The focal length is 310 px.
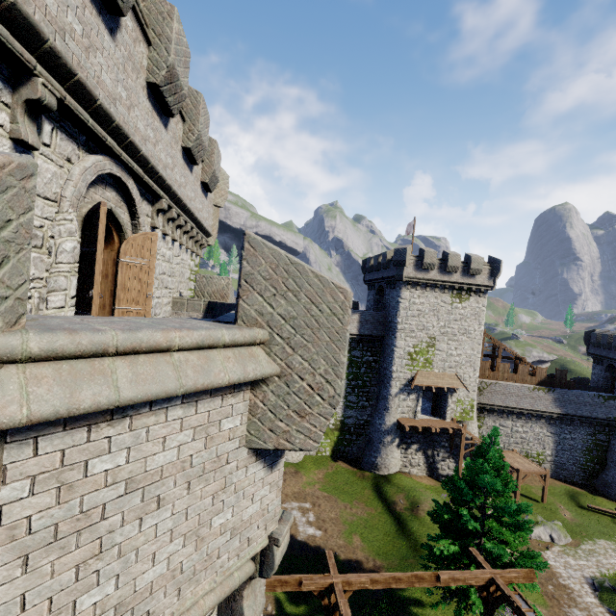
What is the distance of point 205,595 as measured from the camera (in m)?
3.23

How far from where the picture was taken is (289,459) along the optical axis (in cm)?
3170

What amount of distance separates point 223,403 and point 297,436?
91 cm

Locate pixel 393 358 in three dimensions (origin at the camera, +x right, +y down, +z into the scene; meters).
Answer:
(8.64, 5.12, 31.23)

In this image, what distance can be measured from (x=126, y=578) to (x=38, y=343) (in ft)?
6.53

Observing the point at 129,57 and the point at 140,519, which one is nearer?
the point at 140,519

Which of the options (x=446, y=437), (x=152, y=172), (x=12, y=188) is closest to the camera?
(x=12, y=188)

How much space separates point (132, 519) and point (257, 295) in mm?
2116

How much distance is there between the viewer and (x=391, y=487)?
28547 mm

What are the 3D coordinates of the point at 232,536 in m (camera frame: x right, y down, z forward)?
(-0.79, 2.39, 3.22)

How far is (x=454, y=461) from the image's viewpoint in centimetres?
3195

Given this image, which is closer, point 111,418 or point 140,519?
point 111,418

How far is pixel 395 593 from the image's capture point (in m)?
18.1

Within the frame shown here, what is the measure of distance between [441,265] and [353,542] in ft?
82.5

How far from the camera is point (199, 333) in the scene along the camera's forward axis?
2.59m

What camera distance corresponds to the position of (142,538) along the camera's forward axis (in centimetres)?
245

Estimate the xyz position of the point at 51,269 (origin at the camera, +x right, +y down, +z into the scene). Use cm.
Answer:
(-407, -60, 488)

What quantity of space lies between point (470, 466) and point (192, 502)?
53.3 feet

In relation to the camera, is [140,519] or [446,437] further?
[446,437]

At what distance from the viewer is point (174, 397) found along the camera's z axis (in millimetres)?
2553

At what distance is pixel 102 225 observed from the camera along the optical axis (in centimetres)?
540

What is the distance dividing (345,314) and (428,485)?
34.1 metres

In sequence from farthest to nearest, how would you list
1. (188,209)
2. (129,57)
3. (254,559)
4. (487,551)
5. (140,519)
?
(487,551)
(188,209)
(129,57)
(254,559)
(140,519)
